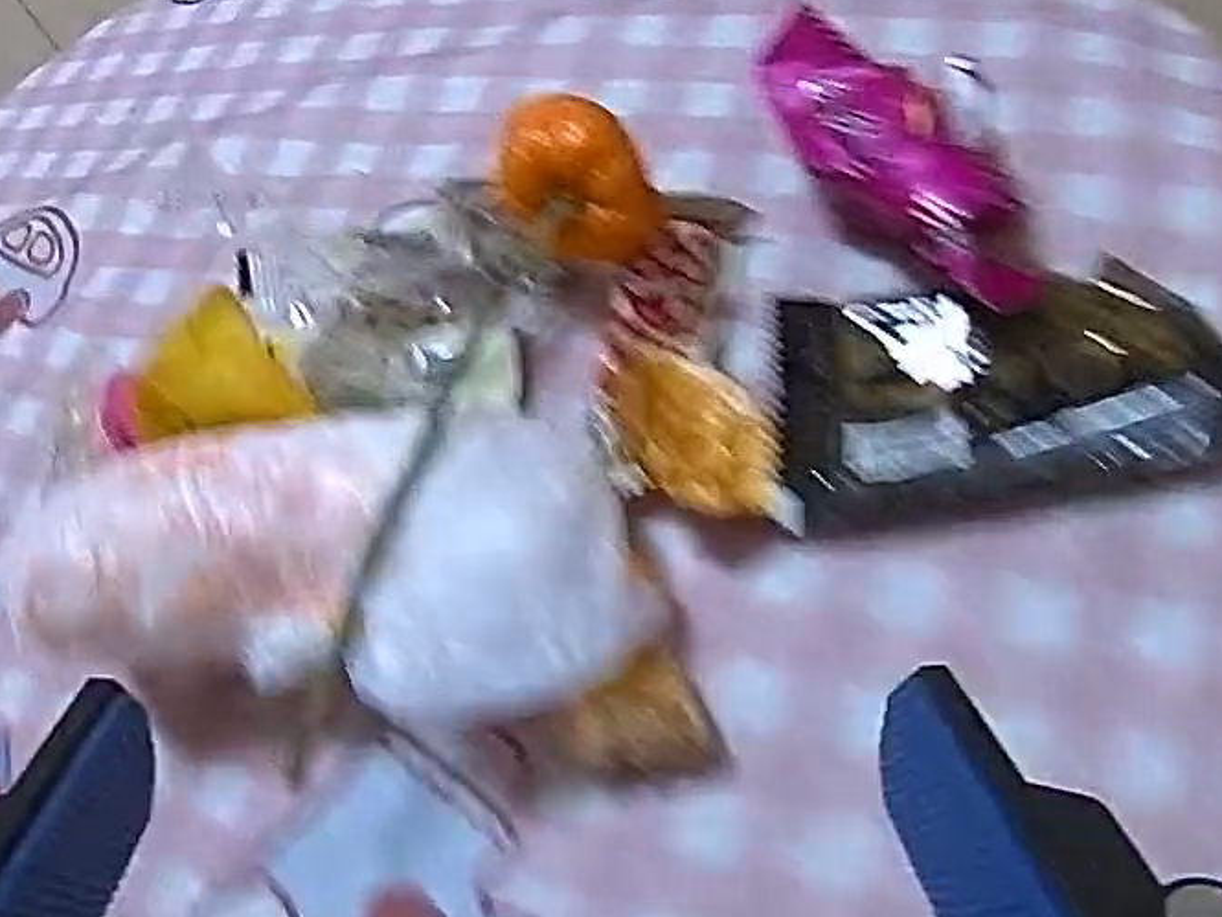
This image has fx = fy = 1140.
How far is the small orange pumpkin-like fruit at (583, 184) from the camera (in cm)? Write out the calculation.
Real size ≈ 3.8 cm
Endpoints: (511, 112), (646, 247)
Size in pixels = √((646 - 511)² + (247 - 112)²) = 191 px
Depth = focal length · real size / size in pixels = 1140 · 3.8 / 191 = 22.7 cm
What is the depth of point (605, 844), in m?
0.189
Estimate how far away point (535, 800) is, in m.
0.198
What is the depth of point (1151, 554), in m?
0.181
